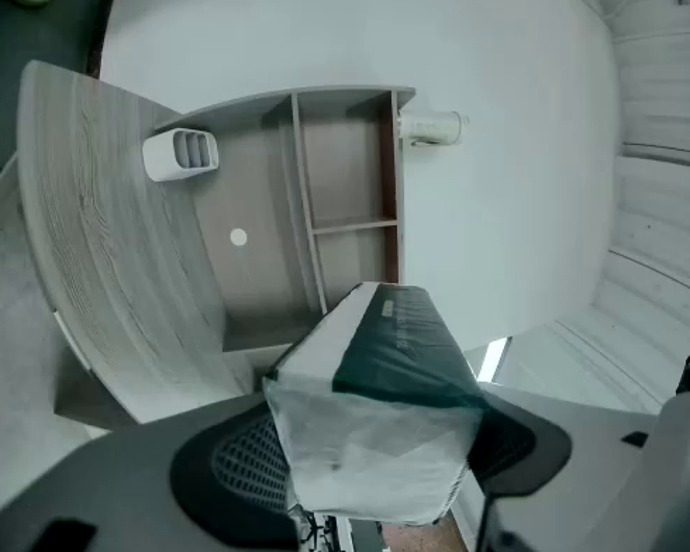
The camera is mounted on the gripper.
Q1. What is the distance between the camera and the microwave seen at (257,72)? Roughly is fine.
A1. Not in this picture.

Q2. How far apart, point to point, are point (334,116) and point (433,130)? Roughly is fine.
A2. 26 cm.

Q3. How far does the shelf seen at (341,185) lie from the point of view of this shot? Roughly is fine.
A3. 56 cm.

